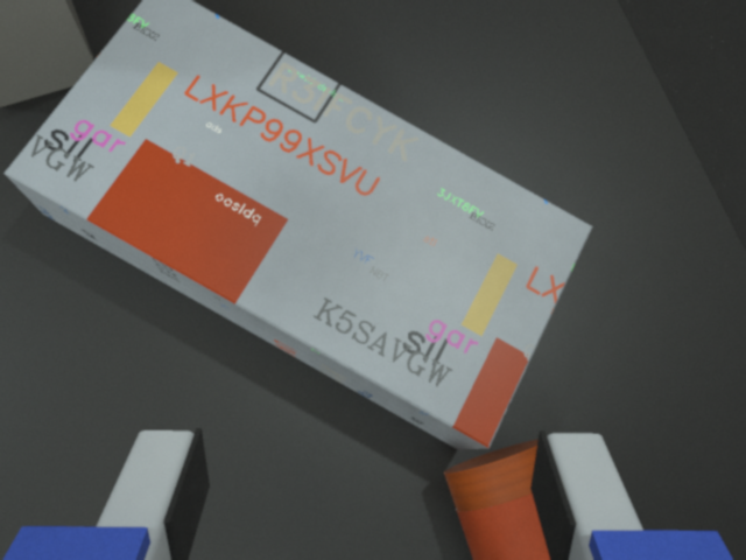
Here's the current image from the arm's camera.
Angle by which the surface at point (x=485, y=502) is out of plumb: 48°
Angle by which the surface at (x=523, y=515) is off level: 9°
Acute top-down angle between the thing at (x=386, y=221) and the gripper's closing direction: 28°
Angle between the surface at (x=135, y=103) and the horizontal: 0°
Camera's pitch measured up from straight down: 17°
